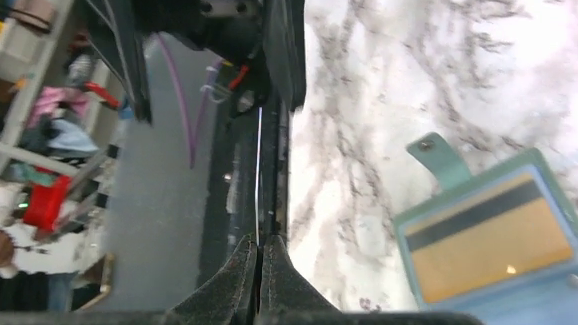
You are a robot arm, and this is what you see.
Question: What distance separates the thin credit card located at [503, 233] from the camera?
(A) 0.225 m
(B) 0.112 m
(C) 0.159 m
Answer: A

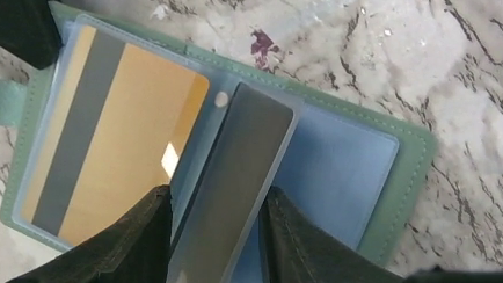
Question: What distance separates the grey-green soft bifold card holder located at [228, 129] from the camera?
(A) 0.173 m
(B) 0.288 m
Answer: A

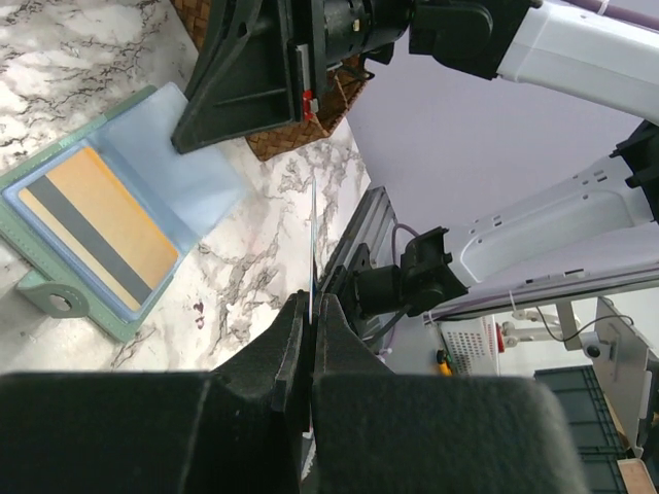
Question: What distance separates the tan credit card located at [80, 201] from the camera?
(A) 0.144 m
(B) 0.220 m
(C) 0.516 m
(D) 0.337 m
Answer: B

